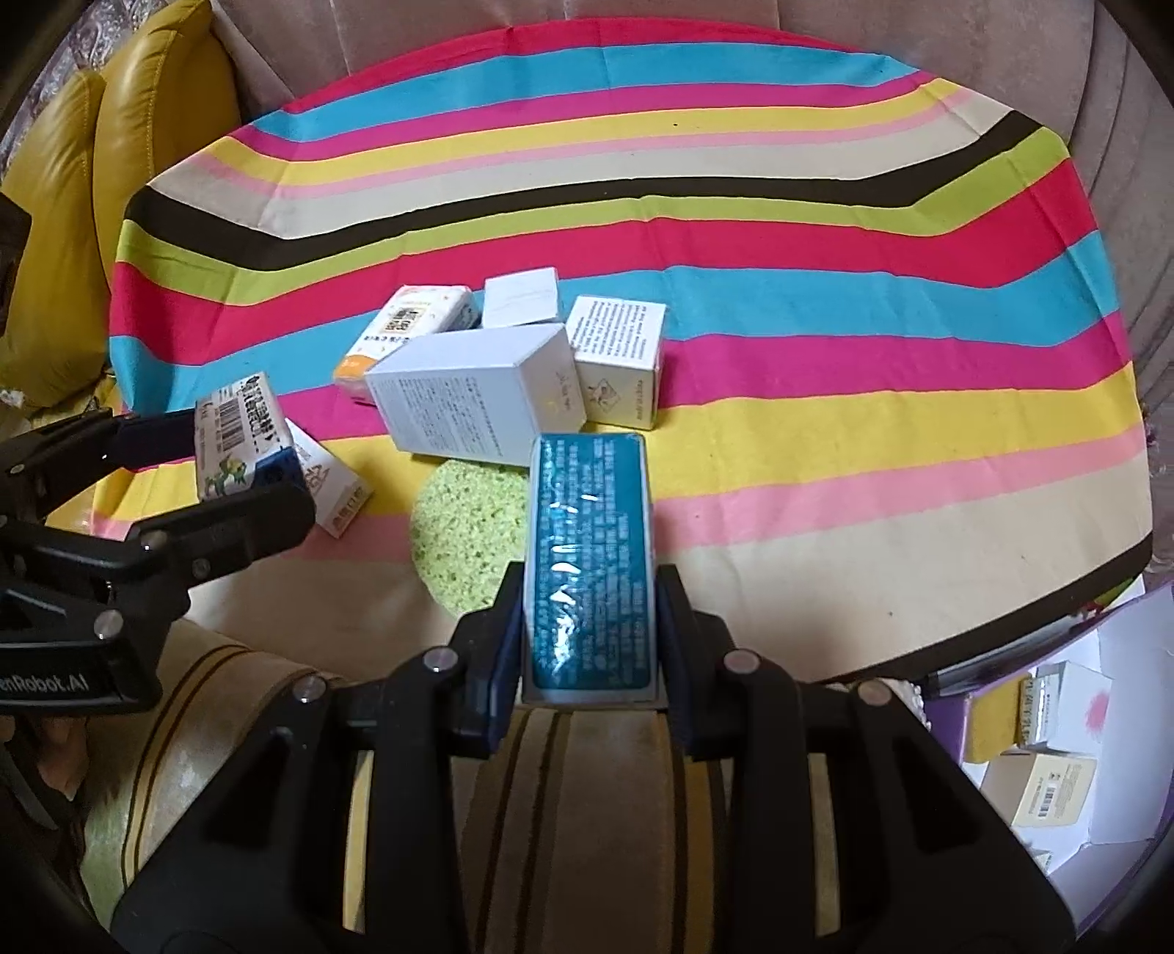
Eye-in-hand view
Find the green sponge in the camera frame (x right, y down, z forward) and report its coordinates in m.
Answer: -0.046, 0.018, 0.167
Give the position of the barcode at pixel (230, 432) in the camera frame (x right, y down, z forward), in m.
Answer: -0.109, -0.009, 0.104
